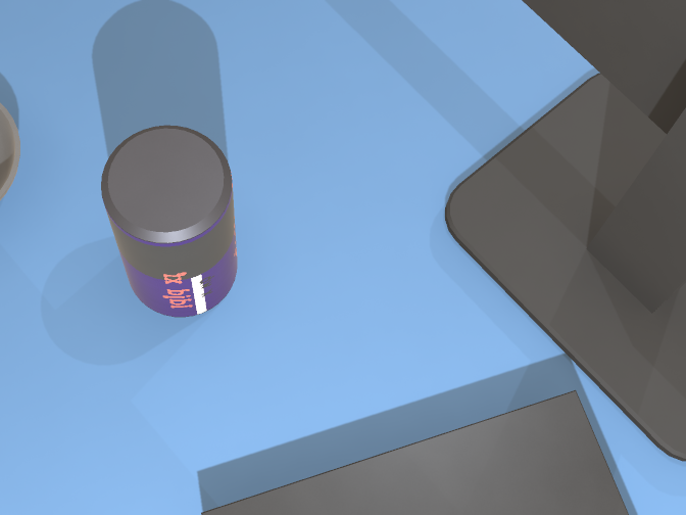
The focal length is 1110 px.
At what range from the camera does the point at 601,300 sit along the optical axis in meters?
0.669

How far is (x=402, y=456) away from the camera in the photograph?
600 mm

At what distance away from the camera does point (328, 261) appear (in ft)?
2.223

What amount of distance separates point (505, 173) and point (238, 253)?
0.573 ft

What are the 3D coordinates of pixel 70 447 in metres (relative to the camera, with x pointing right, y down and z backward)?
(-0.154, 0.107, -0.625)

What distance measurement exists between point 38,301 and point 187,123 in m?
0.148

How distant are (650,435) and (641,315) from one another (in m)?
0.072

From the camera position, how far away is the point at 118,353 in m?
0.647

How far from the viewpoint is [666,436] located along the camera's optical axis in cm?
64.0

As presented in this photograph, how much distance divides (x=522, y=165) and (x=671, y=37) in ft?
0.570

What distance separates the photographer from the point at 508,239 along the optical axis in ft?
2.230

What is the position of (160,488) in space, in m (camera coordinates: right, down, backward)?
(-0.102, 0.129, -0.620)

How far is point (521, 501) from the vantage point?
595mm

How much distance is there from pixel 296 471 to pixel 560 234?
8.53 inches

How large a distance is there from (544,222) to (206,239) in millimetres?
229

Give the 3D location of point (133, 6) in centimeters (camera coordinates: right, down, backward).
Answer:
(-14.0, -16.7, -73.6)

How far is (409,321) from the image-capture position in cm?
66.6

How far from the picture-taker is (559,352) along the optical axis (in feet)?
2.183
